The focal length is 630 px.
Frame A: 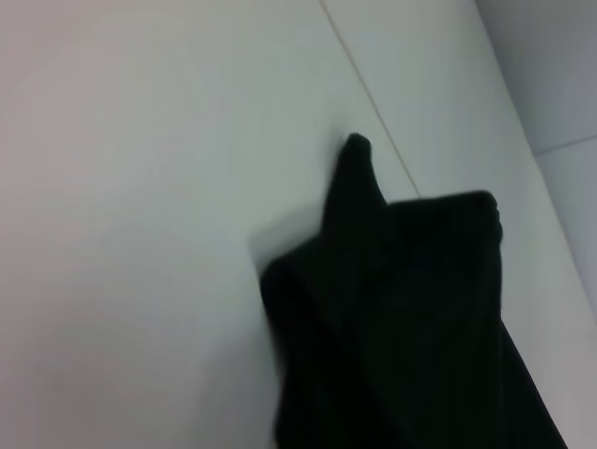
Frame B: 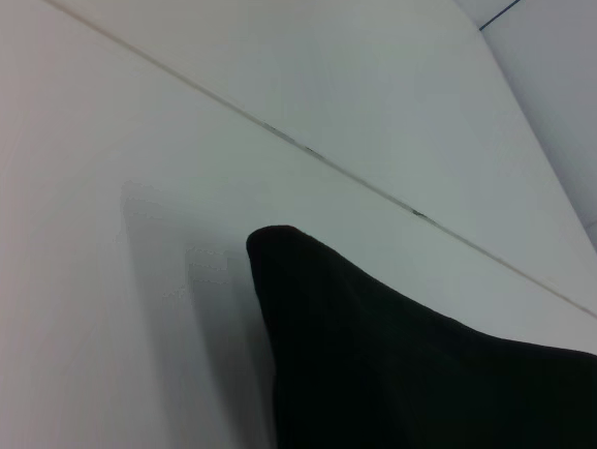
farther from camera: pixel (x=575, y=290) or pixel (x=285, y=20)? pixel (x=575, y=290)
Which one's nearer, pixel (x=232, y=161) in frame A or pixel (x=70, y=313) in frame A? pixel (x=70, y=313) in frame A
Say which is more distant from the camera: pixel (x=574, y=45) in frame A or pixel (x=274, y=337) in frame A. pixel (x=574, y=45) in frame A
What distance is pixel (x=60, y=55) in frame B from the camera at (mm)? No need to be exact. 241
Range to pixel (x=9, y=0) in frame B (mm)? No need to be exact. 237
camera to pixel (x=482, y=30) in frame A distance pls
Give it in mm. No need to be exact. 895
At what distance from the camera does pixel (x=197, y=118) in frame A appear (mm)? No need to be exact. 205
